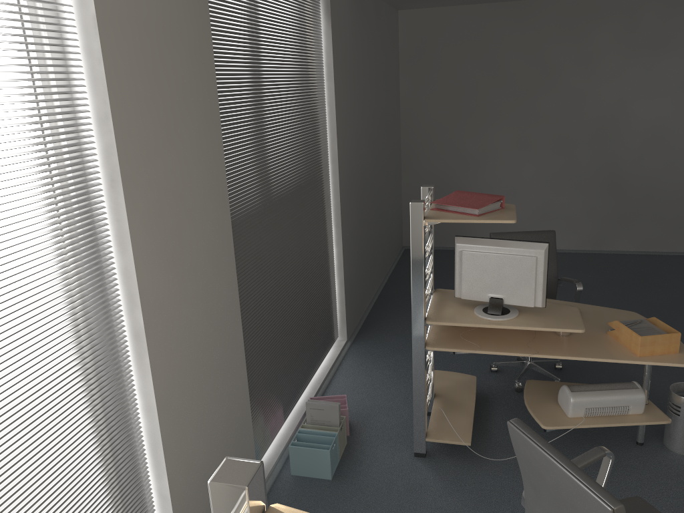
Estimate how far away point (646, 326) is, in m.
3.251
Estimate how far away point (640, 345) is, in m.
3.236
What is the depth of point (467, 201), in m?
3.291
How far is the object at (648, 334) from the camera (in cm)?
325.0
